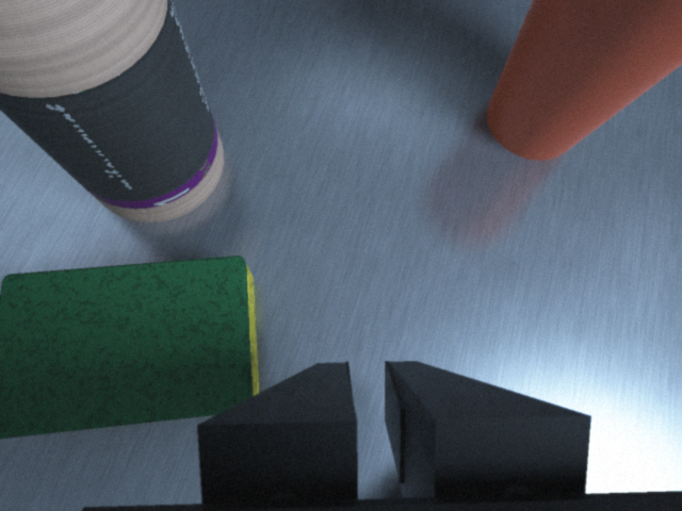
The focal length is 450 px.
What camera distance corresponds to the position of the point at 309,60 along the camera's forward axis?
0.757 ft

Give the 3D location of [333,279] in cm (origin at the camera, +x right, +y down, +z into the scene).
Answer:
(-0.3, 1.0, 19.7)

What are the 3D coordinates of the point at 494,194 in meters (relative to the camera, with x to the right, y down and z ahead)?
(0.073, -0.029, 0.214)

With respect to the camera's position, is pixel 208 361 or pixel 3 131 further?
pixel 3 131

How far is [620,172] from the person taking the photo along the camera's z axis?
8.72 inches

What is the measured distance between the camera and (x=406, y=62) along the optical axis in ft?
0.768

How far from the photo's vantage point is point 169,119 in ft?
0.489

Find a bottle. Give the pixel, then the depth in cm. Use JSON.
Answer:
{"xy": [112, 101], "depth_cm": 12.6}

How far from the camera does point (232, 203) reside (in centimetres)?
20.4

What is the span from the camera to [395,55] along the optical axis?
0.235m

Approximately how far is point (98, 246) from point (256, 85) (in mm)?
106

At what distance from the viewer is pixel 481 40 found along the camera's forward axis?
0.241 metres

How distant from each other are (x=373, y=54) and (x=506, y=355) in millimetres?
161

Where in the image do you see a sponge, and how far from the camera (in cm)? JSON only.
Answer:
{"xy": [125, 344], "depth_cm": 15.6}

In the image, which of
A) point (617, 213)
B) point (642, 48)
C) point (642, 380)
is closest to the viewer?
point (642, 48)

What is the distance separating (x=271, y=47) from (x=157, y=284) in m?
0.139

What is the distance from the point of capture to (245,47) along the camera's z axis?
0.231 metres

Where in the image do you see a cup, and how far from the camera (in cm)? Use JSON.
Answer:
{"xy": [580, 69], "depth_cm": 15.8}

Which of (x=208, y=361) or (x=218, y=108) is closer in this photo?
(x=208, y=361)

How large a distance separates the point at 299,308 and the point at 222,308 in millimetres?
39
